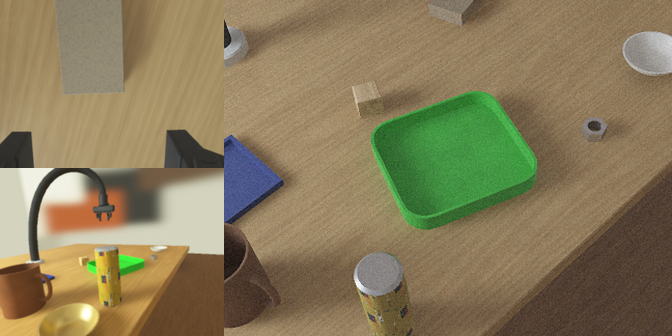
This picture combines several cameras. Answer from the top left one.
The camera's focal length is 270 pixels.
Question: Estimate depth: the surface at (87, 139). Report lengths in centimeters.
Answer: 34.0

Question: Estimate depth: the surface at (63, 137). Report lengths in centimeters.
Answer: 33.8

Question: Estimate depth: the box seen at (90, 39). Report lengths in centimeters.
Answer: 27.4

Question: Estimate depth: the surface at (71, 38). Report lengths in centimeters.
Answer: 27.3

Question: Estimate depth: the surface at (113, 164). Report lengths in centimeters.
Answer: 35.2

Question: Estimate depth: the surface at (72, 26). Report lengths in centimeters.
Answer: 26.9

